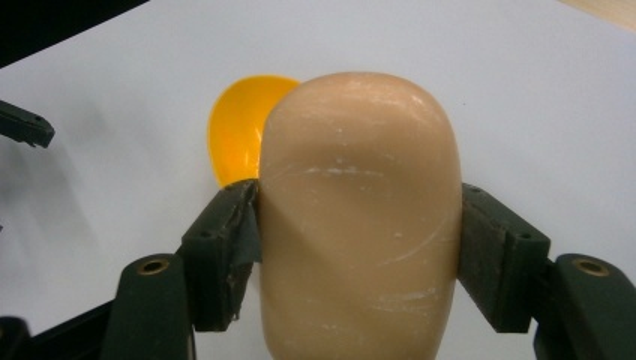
Pixel [563, 263] appears at a camera distance of 0.06 metres.
The range from the camera to the orange bowl seen at [236, 135] is 0.20 metres.
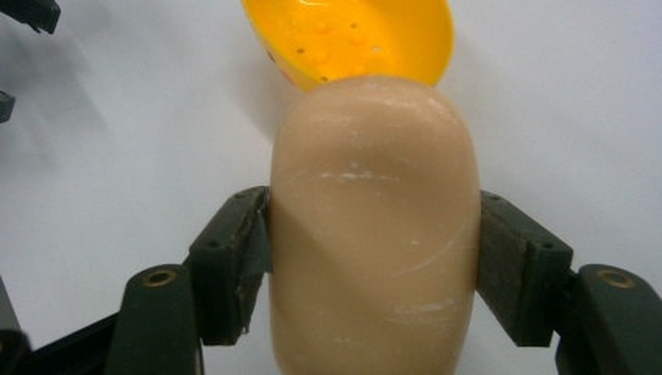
The beige soap bar seen at [375, 241] appears at a camera distance of 0.08 metres.
The range from the camera to pixel [327, 38] is 0.18 metres.
